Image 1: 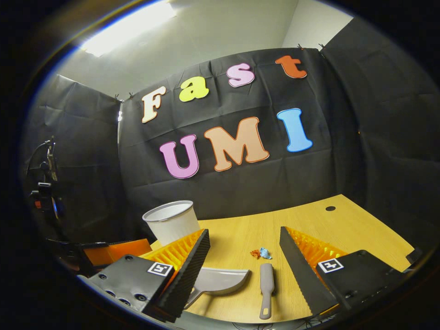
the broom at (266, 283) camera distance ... 225 millimeters
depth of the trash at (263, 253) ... 387 millimeters
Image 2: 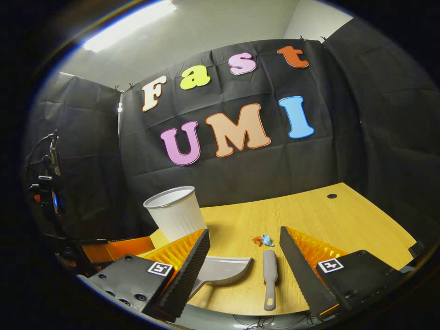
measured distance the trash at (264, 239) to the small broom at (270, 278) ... 190 millimeters
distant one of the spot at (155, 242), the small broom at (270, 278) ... The spot at (155, 242)
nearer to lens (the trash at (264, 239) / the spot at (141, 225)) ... The trash at (264, 239)
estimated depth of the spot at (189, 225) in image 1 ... 460 millimeters
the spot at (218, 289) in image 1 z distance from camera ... 262 millimeters
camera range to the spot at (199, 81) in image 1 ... 956 millimeters
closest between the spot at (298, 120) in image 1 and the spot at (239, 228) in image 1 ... The spot at (239, 228) in image 1
